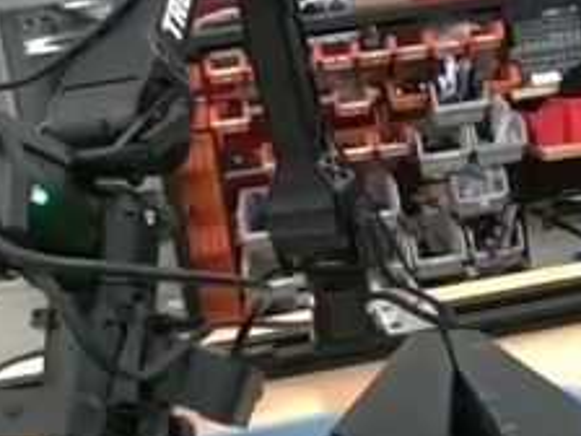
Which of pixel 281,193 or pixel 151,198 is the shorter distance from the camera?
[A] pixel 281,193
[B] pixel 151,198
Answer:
[B]
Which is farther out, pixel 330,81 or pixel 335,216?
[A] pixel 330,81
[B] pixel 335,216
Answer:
[A]
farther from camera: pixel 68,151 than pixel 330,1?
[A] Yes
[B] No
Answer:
[B]
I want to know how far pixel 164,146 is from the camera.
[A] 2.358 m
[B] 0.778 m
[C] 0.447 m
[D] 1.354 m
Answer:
[C]
